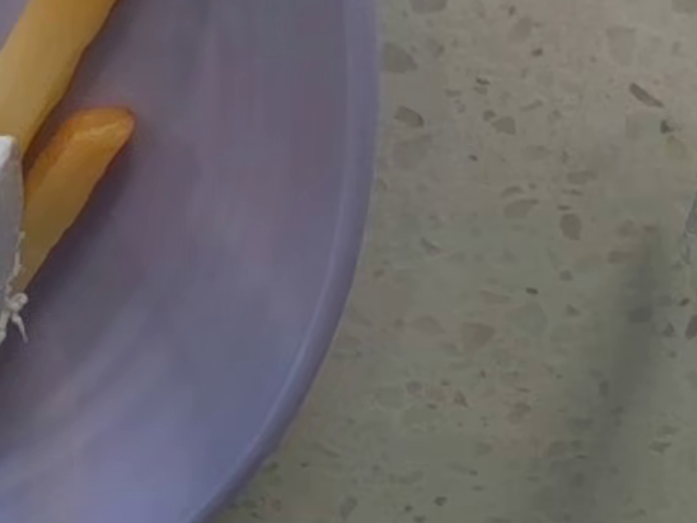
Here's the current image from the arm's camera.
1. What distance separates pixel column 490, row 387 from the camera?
15.3 cm.
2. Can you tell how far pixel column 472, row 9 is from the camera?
12.1 cm.
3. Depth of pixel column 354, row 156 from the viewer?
11.7 cm.
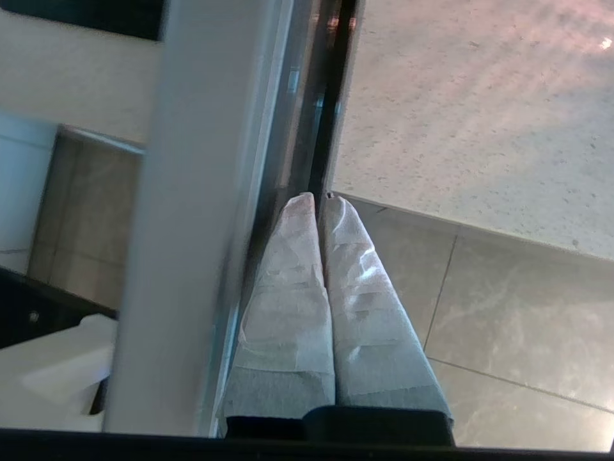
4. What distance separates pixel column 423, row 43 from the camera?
37.1 cm.
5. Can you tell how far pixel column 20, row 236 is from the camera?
104.8 cm.
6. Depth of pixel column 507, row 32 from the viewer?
36.6 cm.
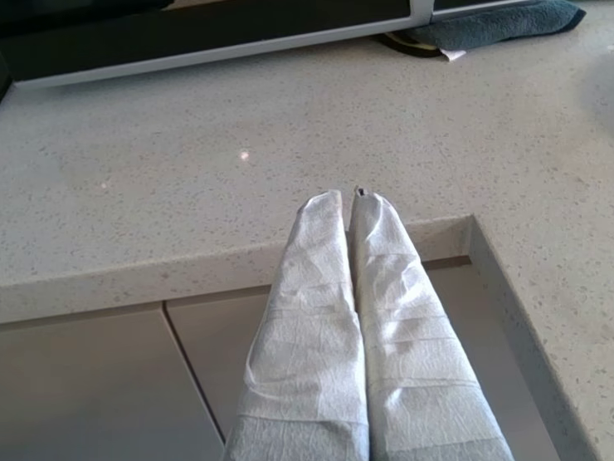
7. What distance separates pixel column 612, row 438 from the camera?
24.3 cm.
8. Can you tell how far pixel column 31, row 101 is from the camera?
52.4 cm.
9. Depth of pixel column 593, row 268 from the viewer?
31.4 cm.
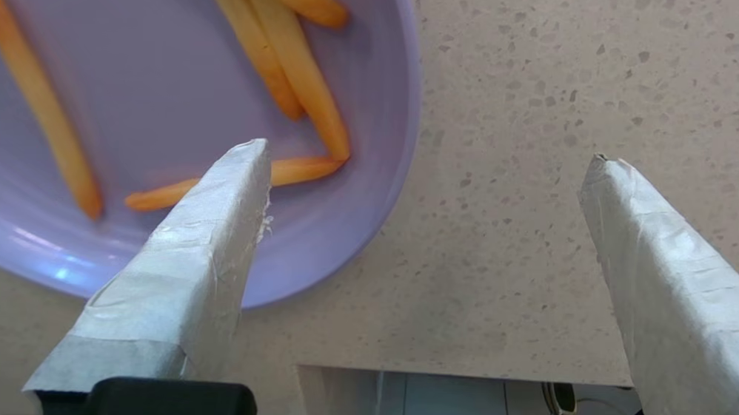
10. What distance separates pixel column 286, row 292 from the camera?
18.5 cm.
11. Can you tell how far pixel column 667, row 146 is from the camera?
15.4 cm.
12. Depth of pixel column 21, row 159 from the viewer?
18.7 cm.
